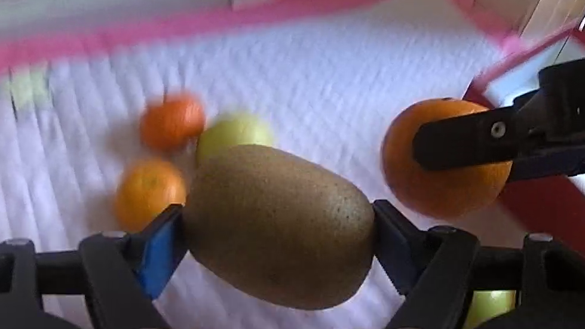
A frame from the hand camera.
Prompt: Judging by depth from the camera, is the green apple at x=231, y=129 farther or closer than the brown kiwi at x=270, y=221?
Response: farther

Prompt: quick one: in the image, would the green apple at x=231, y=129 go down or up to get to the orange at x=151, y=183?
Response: down

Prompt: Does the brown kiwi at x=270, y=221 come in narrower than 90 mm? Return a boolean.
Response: True

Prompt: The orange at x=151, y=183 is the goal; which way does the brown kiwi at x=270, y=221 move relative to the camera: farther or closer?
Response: farther

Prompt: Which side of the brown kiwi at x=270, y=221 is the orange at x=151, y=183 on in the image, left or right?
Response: left

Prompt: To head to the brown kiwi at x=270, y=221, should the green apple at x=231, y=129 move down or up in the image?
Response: down

